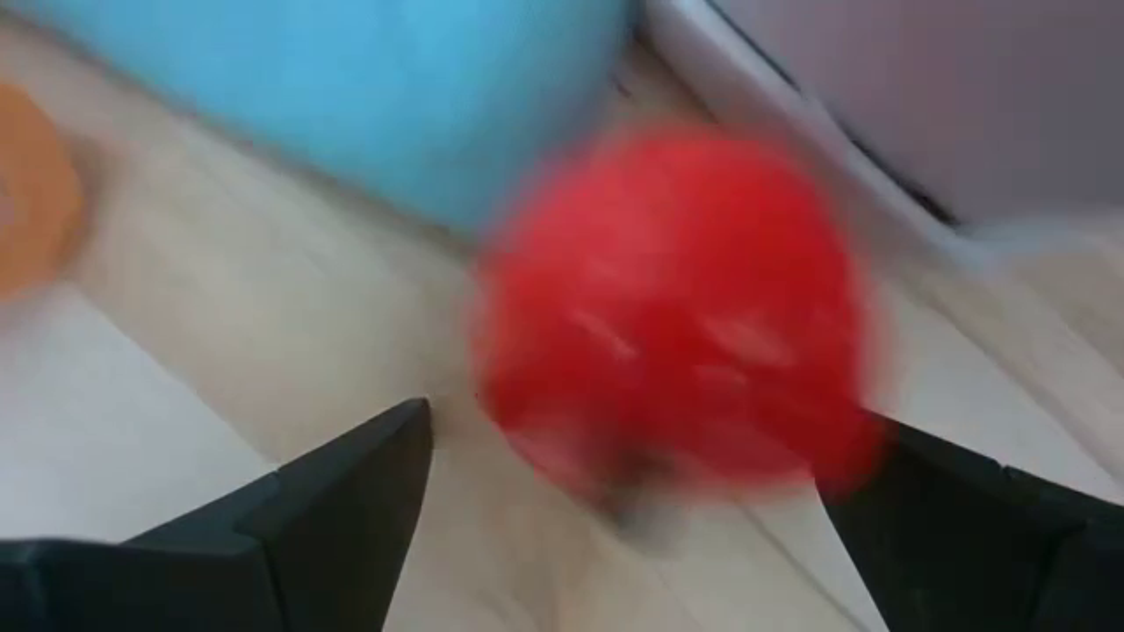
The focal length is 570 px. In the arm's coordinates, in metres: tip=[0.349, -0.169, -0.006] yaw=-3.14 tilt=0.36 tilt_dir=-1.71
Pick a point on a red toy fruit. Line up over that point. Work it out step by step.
Red toy fruit: pixel (670, 323)
Where the gripper would land: (618, 415)
Error right in the image ≈ 0.000 m
Error up in the image ≈ 0.018 m
Image right, in the arm's axes = (cos(yaw), sin(yaw)) = (cos(-3.14), sin(-3.14)) = (-1.000, -0.002)
Image up, in the arm's axes = (-sin(yaw), cos(yaw)) = (0.002, -1.000)
Move = error right · image right + error up · image up = 0.000 · (-1.000, -0.002) + 0.018 · (0.002, -1.000) = (0.000, -0.018) m
Target = tip + move = (0.349, -0.169) + (0.000, -0.018) = (0.349, -0.187) m
Length of the move = √(0.000² + (-0.018)²) = 0.018 m
Lined up already (within 0.02 m)? 0.018 < 0.02, so yes
